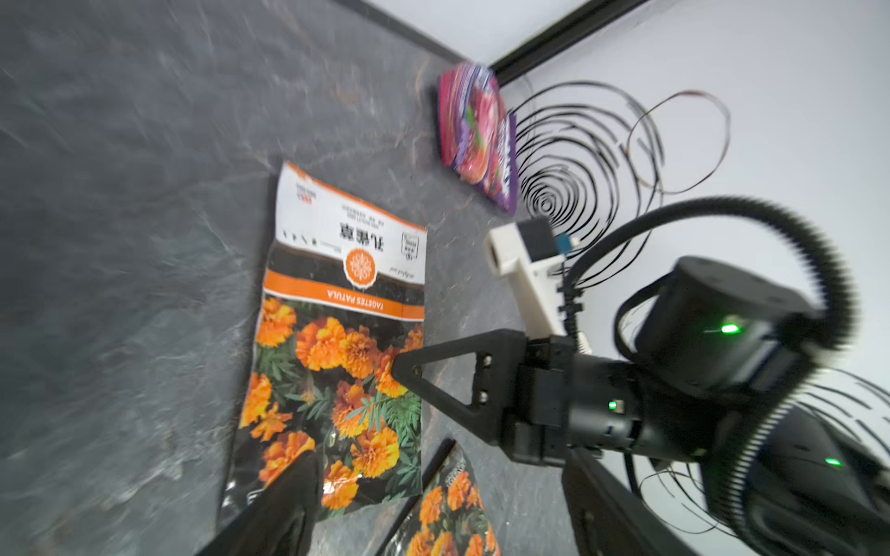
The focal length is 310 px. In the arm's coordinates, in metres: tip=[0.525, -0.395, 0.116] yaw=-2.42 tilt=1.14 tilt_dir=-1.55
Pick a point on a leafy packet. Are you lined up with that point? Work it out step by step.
Leafy packet: pixel (341, 313)
Where the gripper would land if lowered straight down: (274, 431)
Error right in the image ≈ 0.030 m
Error up in the image ≈ 0.059 m
Image right, in the arm's axes = (cos(yaw), sin(yaw)) = (cos(-2.42), sin(-2.42)) = (-0.751, -0.661)
Image up, in the arm's axes = (-sin(yaw), cos(yaw)) = (0.661, -0.751)
Move = error right * image right + error up * image up = 0.030 * (-0.751, -0.661) + 0.059 * (0.661, -0.751) = (0.016, -0.064) m
Goal = tip + move = (0.525, -0.395) + (0.016, -0.064) = (0.541, -0.459) m
Length of the move = sqrt(0.016^2 + (-0.064)^2) = 0.066 m
Lined up (within 0.02 m)? 0.066 >= 0.02, so no
